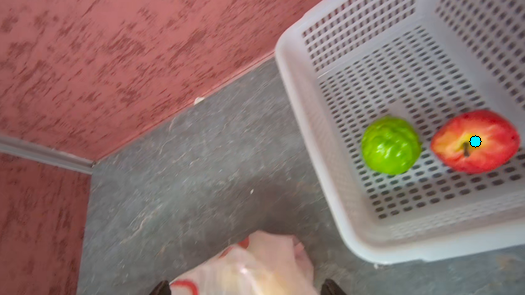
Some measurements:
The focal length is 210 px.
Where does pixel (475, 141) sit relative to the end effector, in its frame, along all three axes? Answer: The displacement from the fingertips to pixel (475, 141) in the end-effector frame is 260 mm right, 13 mm up and 157 mm forward.
